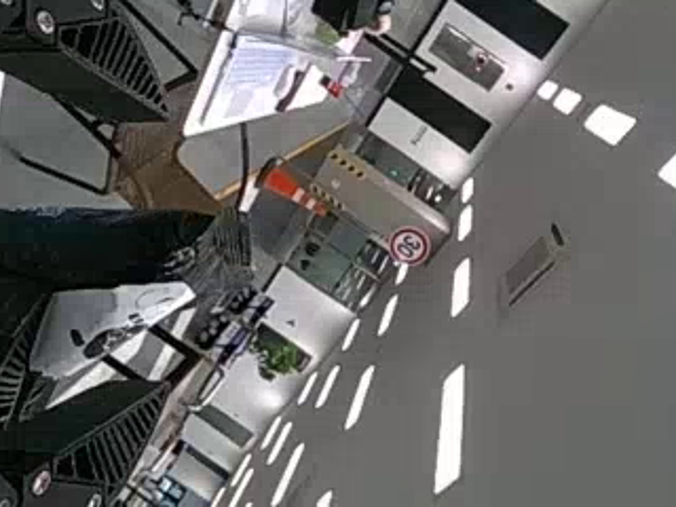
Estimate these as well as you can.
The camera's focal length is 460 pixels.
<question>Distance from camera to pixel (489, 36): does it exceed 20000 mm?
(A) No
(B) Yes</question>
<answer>A</answer>
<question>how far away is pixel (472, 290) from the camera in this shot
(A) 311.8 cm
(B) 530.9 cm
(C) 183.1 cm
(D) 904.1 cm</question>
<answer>B</answer>
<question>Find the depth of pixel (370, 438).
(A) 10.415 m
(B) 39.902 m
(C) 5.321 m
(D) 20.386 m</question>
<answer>C</answer>
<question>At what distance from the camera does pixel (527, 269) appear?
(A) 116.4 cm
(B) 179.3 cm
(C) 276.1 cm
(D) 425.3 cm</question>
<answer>D</answer>
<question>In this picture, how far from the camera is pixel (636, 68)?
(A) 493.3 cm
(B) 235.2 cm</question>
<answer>A</answer>
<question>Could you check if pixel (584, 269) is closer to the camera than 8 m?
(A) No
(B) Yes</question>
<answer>B</answer>
